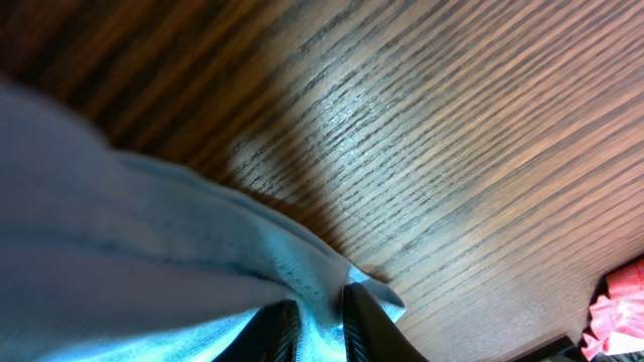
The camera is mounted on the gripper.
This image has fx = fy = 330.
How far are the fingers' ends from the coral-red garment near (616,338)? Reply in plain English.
It's 25.9 centimeters.

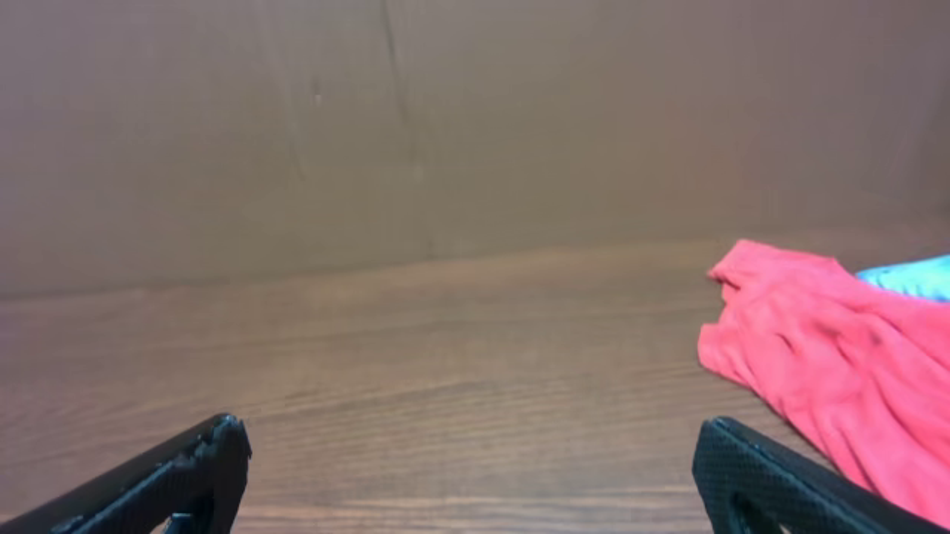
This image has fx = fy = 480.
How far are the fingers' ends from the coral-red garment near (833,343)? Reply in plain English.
It's 42.9 centimeters.

